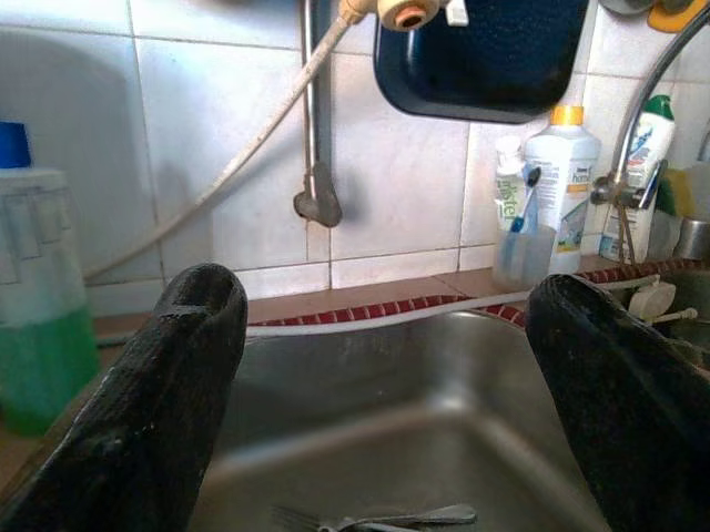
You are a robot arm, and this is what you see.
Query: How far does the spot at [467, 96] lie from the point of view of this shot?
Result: 0.515 m
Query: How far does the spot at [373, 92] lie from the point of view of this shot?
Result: 0.507 m
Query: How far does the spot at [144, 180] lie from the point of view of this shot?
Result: 0.439 m
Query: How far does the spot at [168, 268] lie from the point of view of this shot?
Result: 0.471 m
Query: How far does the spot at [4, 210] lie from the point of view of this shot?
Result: 0.250 m
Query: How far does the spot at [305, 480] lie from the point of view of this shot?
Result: 0.454 m
